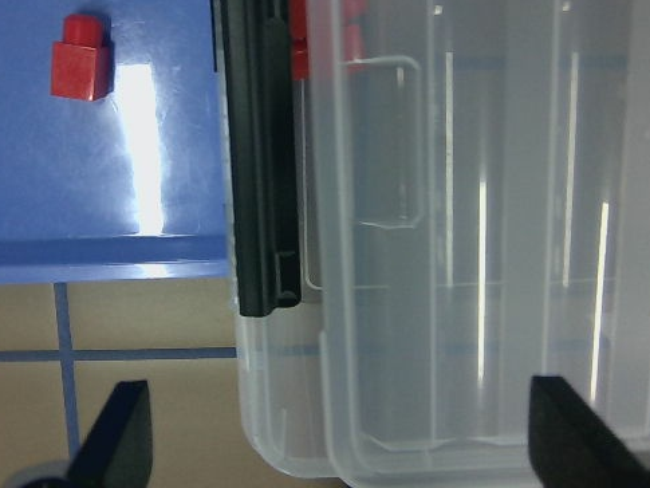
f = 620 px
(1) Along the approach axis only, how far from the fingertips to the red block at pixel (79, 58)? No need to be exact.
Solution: The gripper's remaining advance to be level with the red block at pixel (79, 58) is 28 centimetres.
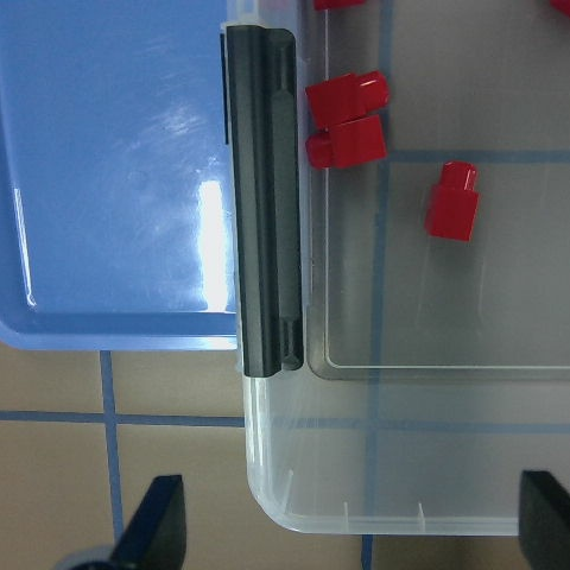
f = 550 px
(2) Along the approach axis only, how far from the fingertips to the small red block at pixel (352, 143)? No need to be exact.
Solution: The gripper's remaining advance to be level with the small red block at pixel (352, 143) is 26 centimetres.
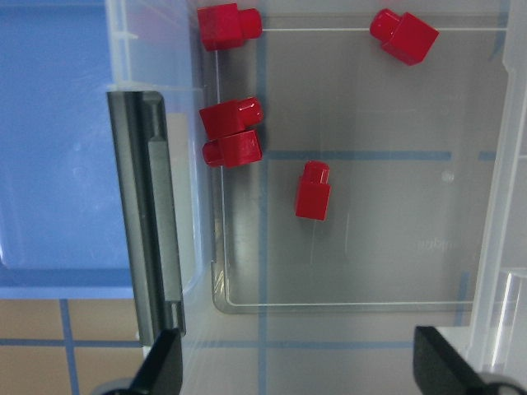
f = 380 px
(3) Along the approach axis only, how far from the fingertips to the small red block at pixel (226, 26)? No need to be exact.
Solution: The gripper's remaining advance to be level with the small red block at pixel (226, 26) is 21 centimetres.
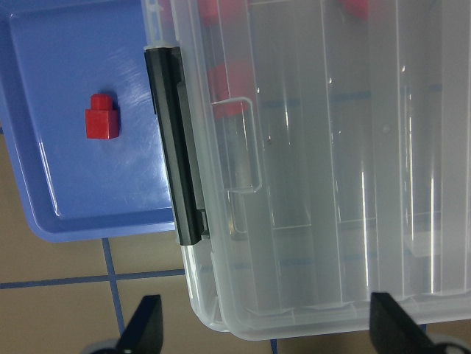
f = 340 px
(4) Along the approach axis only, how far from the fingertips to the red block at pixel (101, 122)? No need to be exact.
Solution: The gripper's remaining advance to be level with the red block at pixel (101, 122) is 29 centimetres.
